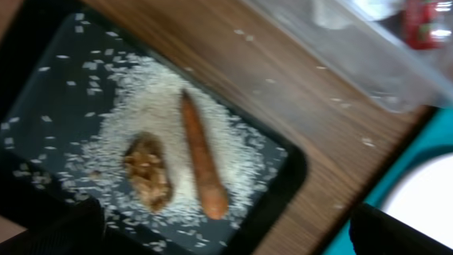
(1) What's the lateral misalignment of the black tray at (13, 93) relative to the jaws? Tell me briefly.
Solution: Roughly 19.1cm left.
(2) Along the approach direction, how far is the black tray at (13, 93) past the fingertips? Answer in a sentence.
Solution: It's 14.6cm.
